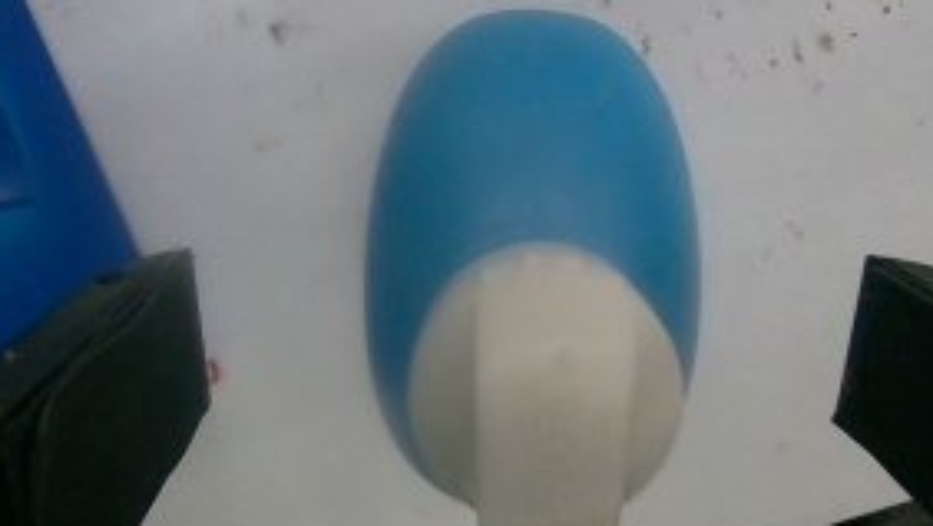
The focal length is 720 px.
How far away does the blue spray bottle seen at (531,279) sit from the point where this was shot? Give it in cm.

Somewhere near 8.5 centimetres.

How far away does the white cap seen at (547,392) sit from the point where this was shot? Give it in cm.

Somewhere near 7.7 centimetres.

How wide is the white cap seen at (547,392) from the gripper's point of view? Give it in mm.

roughly 31 millimetres

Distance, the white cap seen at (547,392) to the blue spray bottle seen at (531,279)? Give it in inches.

Approximately 0.5 inches.

